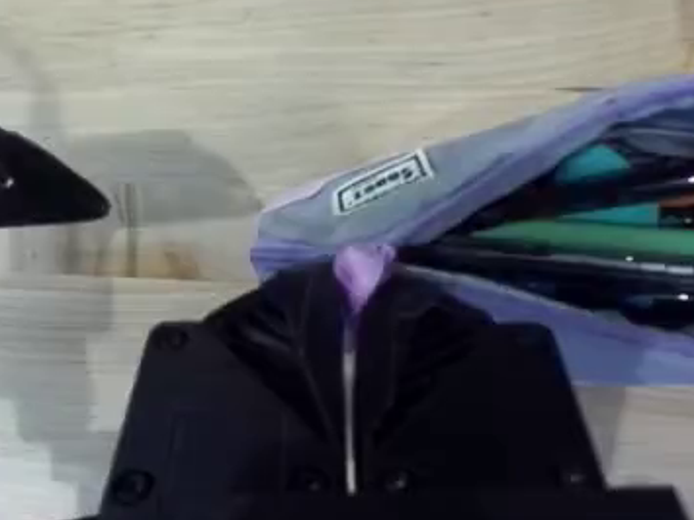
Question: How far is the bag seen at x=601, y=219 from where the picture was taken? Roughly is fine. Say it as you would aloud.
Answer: two hundred sixty-eight millimetres

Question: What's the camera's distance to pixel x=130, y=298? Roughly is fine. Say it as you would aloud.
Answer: three hundred forty-four millimetres

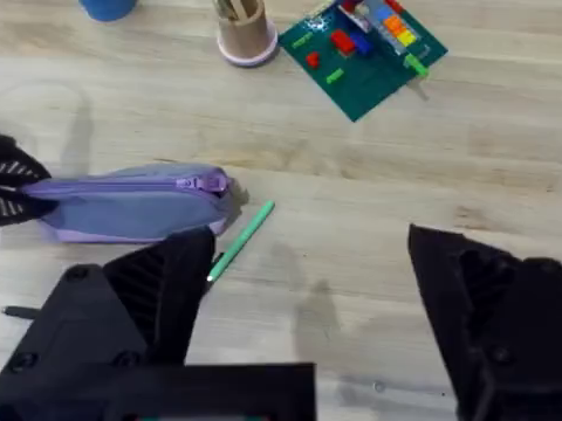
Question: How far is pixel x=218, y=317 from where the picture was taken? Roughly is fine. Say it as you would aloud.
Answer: four hundred eighty millimetres

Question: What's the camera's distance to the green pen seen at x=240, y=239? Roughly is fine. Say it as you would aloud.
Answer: four hundred ninety-three millimetres

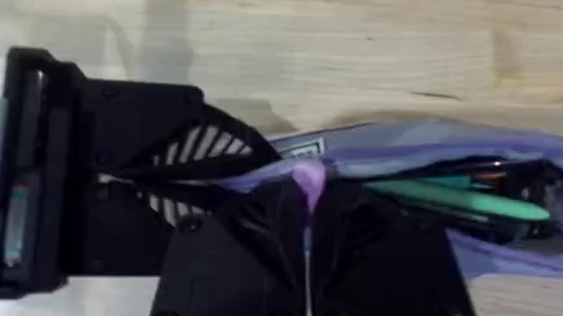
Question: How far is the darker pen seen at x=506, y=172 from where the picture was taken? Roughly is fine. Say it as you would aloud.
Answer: two hundred forty-five millimetres

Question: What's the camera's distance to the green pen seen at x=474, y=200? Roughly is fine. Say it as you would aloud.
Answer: two hundred forty-eight millimetres

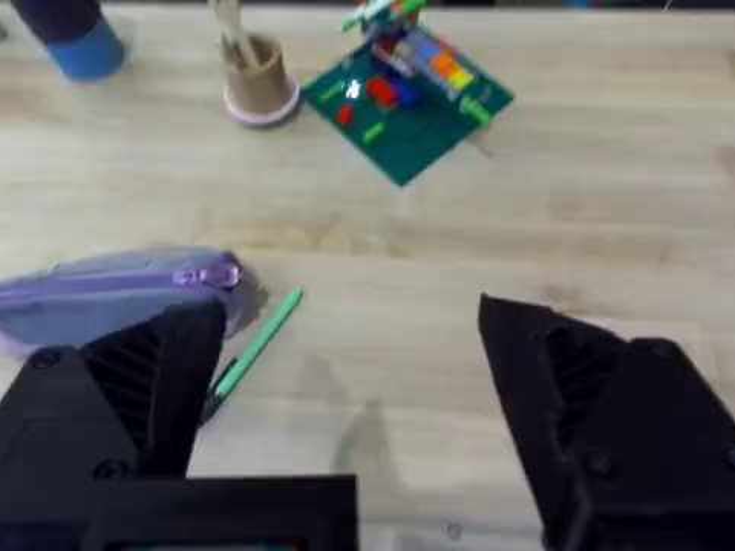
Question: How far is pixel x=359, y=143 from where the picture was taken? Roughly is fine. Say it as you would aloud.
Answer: five hundred sixty millimetres

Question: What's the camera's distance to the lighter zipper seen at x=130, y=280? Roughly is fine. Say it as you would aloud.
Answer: four hundred seventeen millimetres

